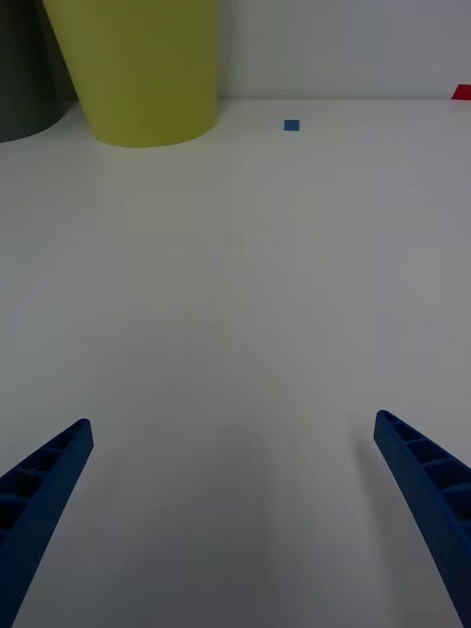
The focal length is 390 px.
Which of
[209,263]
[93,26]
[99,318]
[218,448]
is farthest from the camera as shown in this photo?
[93,26]

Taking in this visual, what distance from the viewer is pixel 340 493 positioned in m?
0.163

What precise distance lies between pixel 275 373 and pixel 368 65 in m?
0.504

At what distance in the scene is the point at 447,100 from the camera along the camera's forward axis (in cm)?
52.1

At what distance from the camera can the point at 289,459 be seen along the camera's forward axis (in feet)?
0.573

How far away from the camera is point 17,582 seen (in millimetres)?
88

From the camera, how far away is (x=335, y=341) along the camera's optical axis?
0.224 m

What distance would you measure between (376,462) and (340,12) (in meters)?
0.547

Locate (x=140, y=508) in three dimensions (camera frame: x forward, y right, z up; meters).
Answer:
(0.164, -0.039, -0.082)

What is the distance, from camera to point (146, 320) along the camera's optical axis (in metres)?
0.247

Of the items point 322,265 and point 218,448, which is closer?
point 218,448

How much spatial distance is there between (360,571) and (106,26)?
46.6 centimetres

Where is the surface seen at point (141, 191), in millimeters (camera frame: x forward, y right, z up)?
(377, -88, 123)

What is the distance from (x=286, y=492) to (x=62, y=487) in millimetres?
93

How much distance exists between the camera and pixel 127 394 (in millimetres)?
205

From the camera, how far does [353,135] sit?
45.3 centimetres

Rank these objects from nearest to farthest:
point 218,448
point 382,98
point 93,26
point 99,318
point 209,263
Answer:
point 218,448 < point 99,318 < point 209,263 < point 93,26 < point 382,98

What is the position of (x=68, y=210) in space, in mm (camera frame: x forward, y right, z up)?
(359, -153, 100)

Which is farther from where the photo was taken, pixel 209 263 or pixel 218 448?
pixel 209 263

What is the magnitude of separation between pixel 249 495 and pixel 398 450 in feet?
0.236

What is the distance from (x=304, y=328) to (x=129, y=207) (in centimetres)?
21.4

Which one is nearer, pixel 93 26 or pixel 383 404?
pixel 383 404

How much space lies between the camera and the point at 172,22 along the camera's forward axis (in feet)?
1.215
